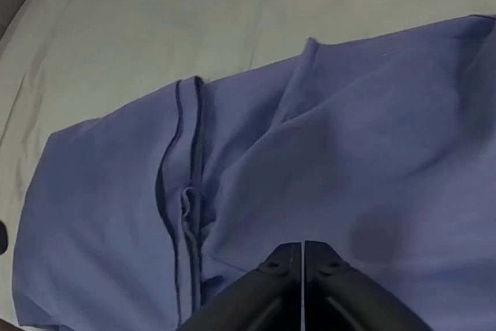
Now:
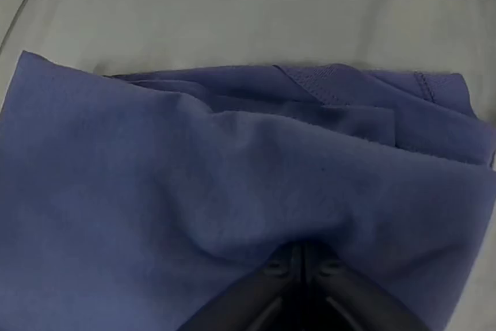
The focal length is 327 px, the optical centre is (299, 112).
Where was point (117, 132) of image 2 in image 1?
[81, 142]
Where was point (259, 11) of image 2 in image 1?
[147, 75]
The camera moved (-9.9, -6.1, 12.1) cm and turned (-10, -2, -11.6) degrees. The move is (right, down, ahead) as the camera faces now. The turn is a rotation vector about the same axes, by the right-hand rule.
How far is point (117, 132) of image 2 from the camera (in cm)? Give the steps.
Match in image 1: (81, 142)
Lens distortion: too large to triangulate
Depth: about 12.0 cm
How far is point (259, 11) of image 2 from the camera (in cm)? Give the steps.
Match in image 1: (147, 75)
Lens distortion: too large to triangulate
Depth: about 15.8 cm
